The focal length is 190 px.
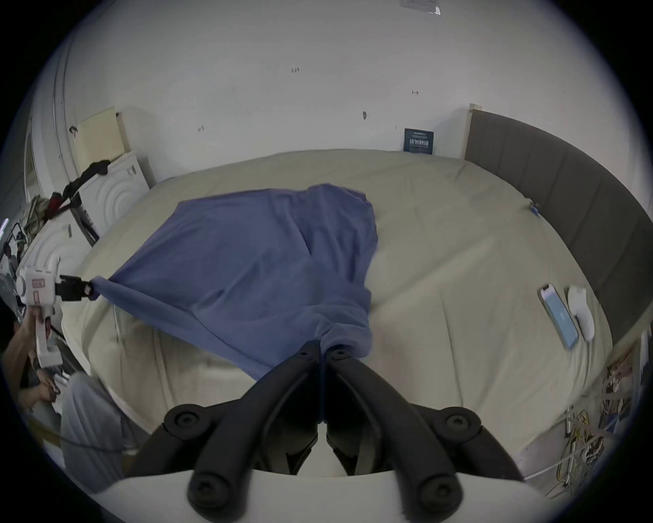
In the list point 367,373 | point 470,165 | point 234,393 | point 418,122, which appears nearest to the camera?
point 367,373

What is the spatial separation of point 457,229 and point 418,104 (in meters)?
0.867

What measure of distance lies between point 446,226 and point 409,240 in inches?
4.20

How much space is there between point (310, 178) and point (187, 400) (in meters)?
0.616

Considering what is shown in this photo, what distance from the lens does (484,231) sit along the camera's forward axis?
1.085 ft

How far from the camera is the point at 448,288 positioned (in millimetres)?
255

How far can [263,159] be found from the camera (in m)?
0.869

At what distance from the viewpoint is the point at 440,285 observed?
26.1cm

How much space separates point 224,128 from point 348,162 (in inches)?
32.31

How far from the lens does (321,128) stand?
87.6 cm

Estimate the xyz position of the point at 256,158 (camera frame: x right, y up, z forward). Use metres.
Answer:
(-0.393, 0.578, 0.943)

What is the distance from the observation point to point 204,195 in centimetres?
58.8

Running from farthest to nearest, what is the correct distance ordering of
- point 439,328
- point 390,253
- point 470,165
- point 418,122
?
point 418,122, point 470,165, point 390,253, point 439,328

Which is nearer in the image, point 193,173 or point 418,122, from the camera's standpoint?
point 418,122

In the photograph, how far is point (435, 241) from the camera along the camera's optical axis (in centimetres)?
32.6

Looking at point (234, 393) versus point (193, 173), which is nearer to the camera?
point (234, 393)

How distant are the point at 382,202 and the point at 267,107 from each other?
89.5 cm

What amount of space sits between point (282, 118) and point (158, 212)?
769 mm

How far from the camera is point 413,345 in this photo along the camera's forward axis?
0.206m

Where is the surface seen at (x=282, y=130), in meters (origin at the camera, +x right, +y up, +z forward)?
(-0.240, 0.720, 0.888)

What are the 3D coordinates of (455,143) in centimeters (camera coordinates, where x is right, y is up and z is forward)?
(74.8, 68.9, 82.0)

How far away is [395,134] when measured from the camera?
859 millimetres
